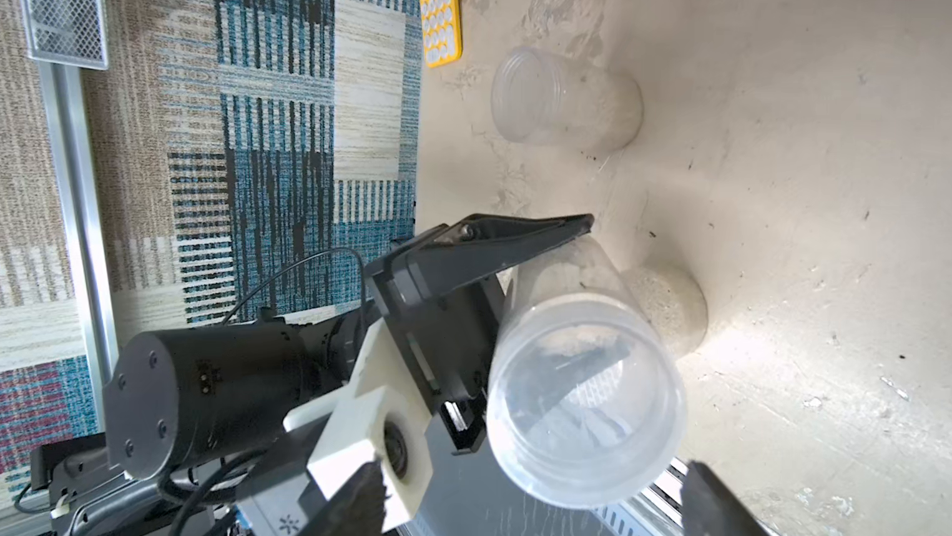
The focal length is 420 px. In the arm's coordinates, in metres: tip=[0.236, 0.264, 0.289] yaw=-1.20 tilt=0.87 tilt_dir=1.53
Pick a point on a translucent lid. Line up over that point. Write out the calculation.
Translucent lid: pixel (585, 399)
Going straight down, the gripper lands at: (618, 437)
Offset right in the image ≈ -0.008 m
Offset up in the image ≈ 0.009 m
Image right, in the arm's axes = (cos(yaw), sin(yaw)) = (cos(-1.20), sin(-1.20)) = (0.362, -0.932)
Image up, in the arm's axes = (-sin(yaw), cos(yaw)) = (0.932, 0.362)
Move = offset right × image right + offset up × image up = -0.008 × (0.362, -0.932) + 0.009 × (0.932, 0.362) = (0.005, 0.011) m
Goal = tip + move = (0.236, 0.264) + (0.005, 0.011) = (0.241, 0.275) m
Length of the move = √(0.005² + 0.011²) = 0.012 m
Lined up to begin with (within 0.02 m)? 0.012 < 0.02, so yes
